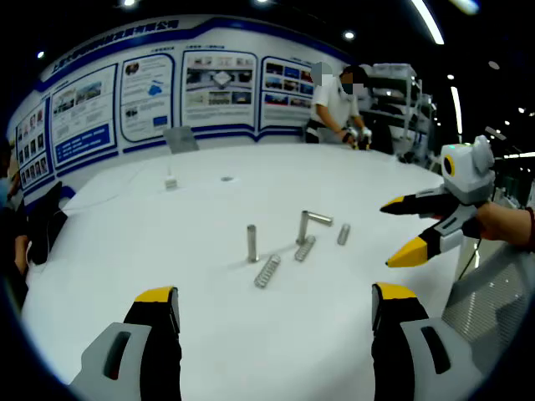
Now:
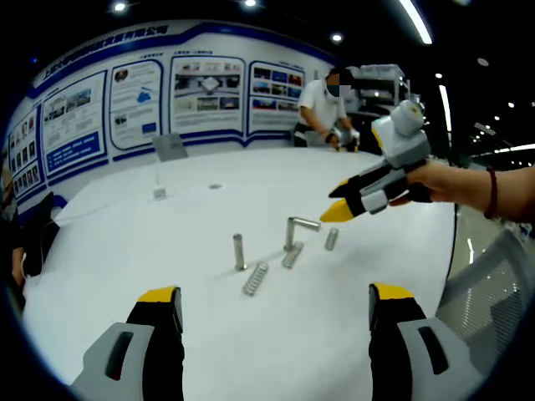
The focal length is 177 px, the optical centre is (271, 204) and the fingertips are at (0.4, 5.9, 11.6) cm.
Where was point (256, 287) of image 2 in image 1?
[268, 280]
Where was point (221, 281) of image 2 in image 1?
[231, 273]
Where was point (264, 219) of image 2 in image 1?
[277, 212]
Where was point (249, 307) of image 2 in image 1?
[259, 299]
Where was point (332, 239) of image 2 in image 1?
[344, 234]
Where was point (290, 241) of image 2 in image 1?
[303, 234]
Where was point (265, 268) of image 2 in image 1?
[277, 261]
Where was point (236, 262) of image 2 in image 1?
[249, 254]
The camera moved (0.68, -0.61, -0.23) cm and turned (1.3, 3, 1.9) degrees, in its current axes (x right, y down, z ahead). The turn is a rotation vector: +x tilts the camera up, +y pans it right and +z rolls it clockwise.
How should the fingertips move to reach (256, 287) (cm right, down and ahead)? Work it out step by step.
Match in image 1: (268, 280)
Lens distortion: small
With the camera's turn undone = (268, 280) rotated by (-1.3, -3, -1.9) degrees = (261, 285)
Shift in x = 261 - 256 = 5 px, too small to triangulate
Estimated depth: about 21.2 cm
Right of the camera: about -1.9 cm
Down from the camera: about 10.8 cm
From the fingertips = (right, down, depth) - fingertips = (-1.9, 10.8, 21.2) - (0.4, 5.9, 11.6) = (-2.3, 4.9, 9.6) cm
Between the fingers? no
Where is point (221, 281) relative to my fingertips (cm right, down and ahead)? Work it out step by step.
Match in image 1: (231, 273)
Lens distortion: small
With the camera's turn undone = (231, 273) rotated by (-1.3, -3, -1.9) degrees = (223, 280)
Shift in x = 223 - 221 = 2 px, too small to triangulate
Estimated depth: about 21.7 cm
Right of the camera: about -6.9 cm
Down from the camera: about 10.4 cm
From the fingertips = (right, down, depth) - fingertips = (-6.9, 10.4, 21.7) - (0.4, 5.9, 11.6) = (-7.3, 4.5, 10.1) cm
Between the fingers? no
